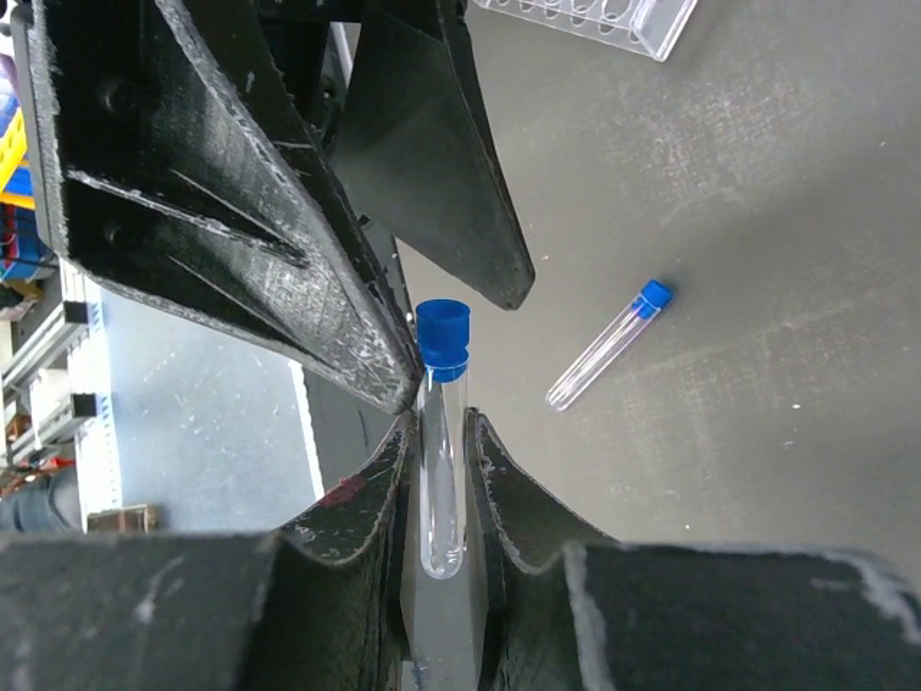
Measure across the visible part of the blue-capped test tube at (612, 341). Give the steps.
True size ≈ 8.7 cm
Endpoints: (552, 406), (665, 285)
Size in the image = √((665 - 552)² + (406 - 285)²) = 166 px
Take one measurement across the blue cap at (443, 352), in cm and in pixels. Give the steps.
True size ≈ 1.9 cm
Endpoints: (443, 300), (443, 382)
Size in the image = 382 - 300 = 82 px
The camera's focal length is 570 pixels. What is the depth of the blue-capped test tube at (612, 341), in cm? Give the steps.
Depth = focal length × true size / size in the image = 570 × 8.7 / 166 = 29.9 cm
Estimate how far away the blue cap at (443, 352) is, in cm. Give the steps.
Depth = focal length × true size / size in the image = 570 × 1.9 / 82 = 13.2 cm
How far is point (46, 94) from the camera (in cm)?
9.9
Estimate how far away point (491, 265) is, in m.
0.164
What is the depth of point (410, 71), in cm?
15.1
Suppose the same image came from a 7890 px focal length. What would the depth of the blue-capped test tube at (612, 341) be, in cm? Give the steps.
Depth = focal length × true size / size in the image = 7890 × 8.7 / 166 = 413.5 cm
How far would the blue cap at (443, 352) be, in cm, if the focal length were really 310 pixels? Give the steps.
Depth = focal length × true size / size in the image = 310 × 1.9 / 82 = 7.2 cm
